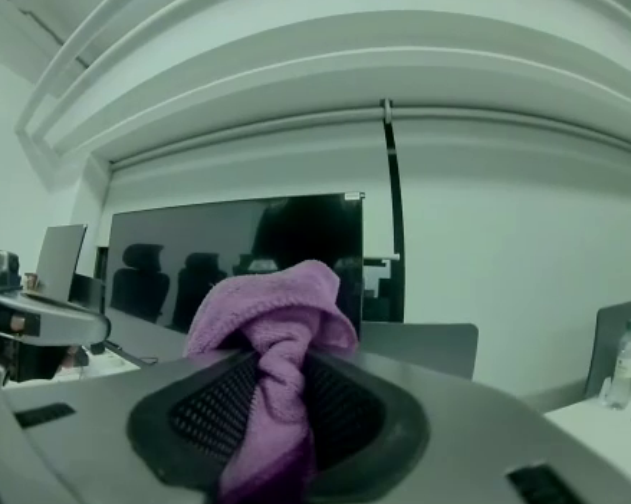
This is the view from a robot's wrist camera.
i need the depth for the cloth at (265,332)
In inches, please.
approx. 3.8 inches
Depth-wise, the surface at (131,184) or the surface at (439,141): which comes first?
the surface at (439,141)
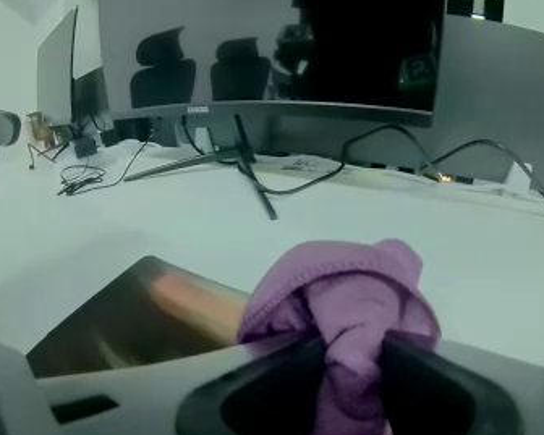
i need the depth for the cloth at (334,312)
In inches, please.
approx. 3.9 inches
